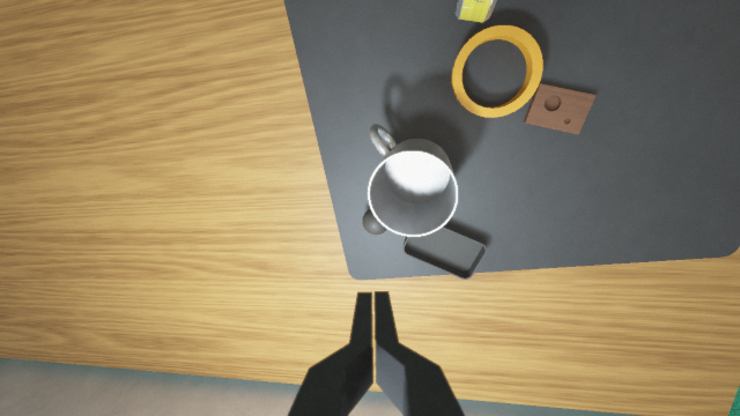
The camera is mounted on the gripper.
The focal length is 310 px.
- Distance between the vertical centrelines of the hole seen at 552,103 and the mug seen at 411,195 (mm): 180
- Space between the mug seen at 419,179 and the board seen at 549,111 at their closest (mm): 99
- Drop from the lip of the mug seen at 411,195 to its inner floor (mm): 105
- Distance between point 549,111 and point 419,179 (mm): 176
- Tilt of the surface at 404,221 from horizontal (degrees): 90
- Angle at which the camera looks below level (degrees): 67
